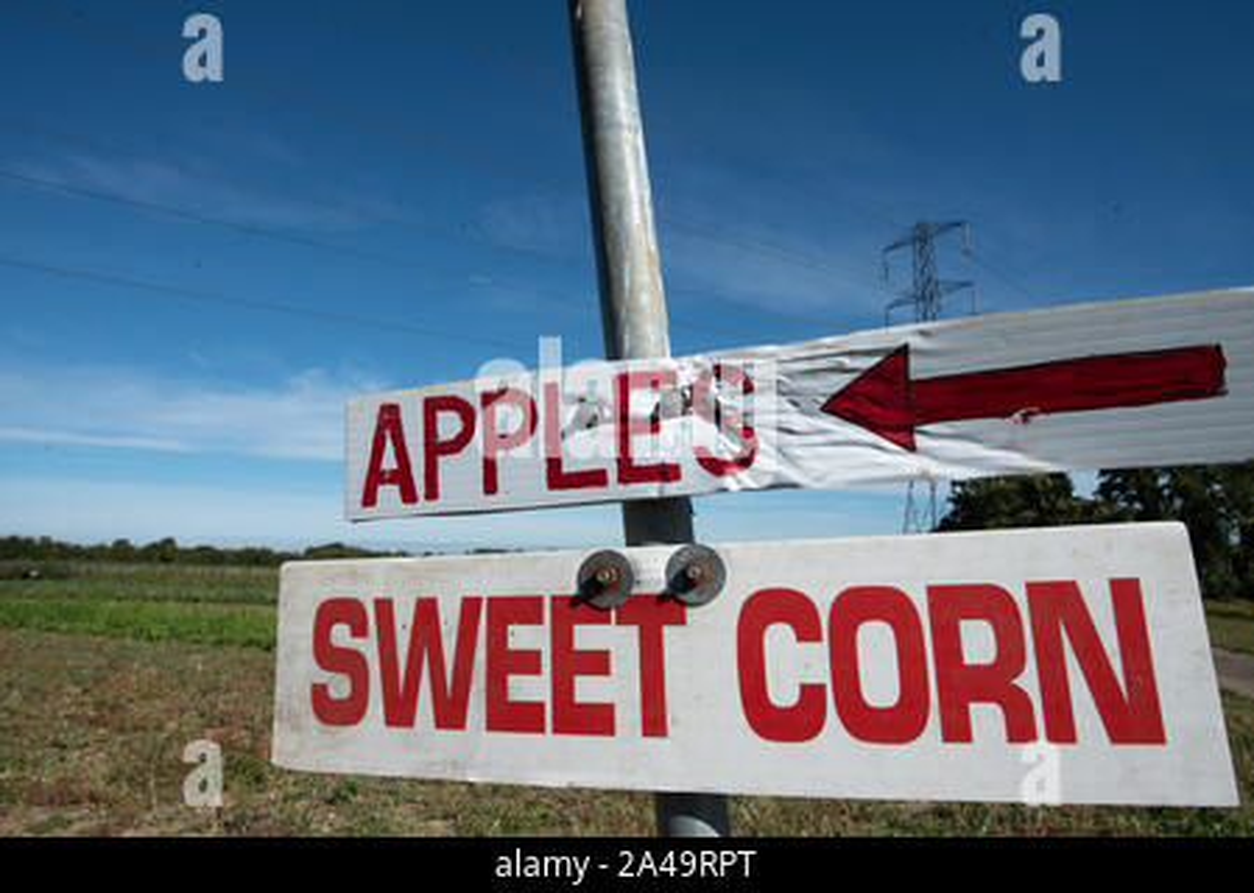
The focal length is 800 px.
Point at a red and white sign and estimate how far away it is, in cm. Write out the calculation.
Position in the image: (777, 668)
Edge pixels: (283, 668), (1213, 668)
Apparent size = 1213 - 283 = 930 px
Actual size ≈ 88.0 cm
Distance from the camera = focal length * actual size / apparent size = 800 * 88.0 / 930 = 75.7 cm
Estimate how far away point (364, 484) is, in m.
0.964
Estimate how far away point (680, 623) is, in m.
0.791
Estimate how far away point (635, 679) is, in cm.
79.7
